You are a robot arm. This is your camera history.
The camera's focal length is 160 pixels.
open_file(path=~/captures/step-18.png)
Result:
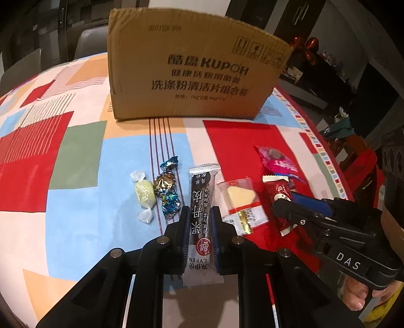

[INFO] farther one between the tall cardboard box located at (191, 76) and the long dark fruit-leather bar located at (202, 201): the tall cardboard box
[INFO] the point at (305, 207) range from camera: 11.2 centimetres
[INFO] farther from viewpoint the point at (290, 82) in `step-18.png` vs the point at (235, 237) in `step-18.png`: the point at (290, 82) in `step-18.png`
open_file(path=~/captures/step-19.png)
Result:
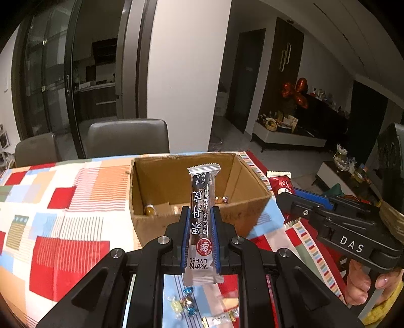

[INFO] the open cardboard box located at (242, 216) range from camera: 25.5 centimetres
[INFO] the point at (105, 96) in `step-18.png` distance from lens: 21.4 centimetres
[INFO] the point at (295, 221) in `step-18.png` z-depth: 11.2 centimetres
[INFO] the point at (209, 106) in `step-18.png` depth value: 21.0 centimetres
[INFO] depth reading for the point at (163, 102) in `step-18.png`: 18.4 centimetres
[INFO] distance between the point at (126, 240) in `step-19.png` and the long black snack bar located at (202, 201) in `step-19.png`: 27.4 centimetres
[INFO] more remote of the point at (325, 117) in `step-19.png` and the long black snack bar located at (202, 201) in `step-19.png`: the point at (325, 117) in `step-19.png`
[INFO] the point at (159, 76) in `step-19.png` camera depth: 101.6 centimetres
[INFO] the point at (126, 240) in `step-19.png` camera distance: 29.7 centimetres
